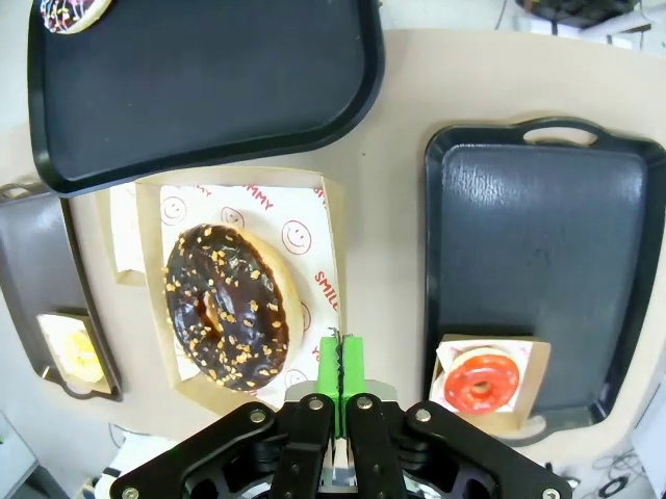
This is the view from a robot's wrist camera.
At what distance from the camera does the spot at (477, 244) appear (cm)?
around 37.9 centimetres
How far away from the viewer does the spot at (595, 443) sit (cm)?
around 45.8 centimetres
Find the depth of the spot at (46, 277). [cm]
around 51.3 centimetres
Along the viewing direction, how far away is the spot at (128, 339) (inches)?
around 20.6 inches
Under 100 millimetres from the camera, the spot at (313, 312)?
no
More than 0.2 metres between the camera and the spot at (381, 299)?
yes
